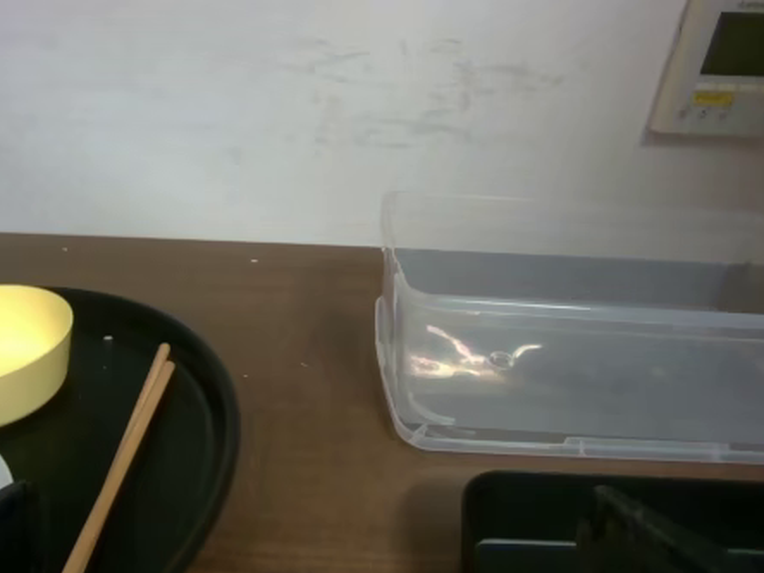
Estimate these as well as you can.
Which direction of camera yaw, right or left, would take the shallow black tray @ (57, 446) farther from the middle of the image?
right
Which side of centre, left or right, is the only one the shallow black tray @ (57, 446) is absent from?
right
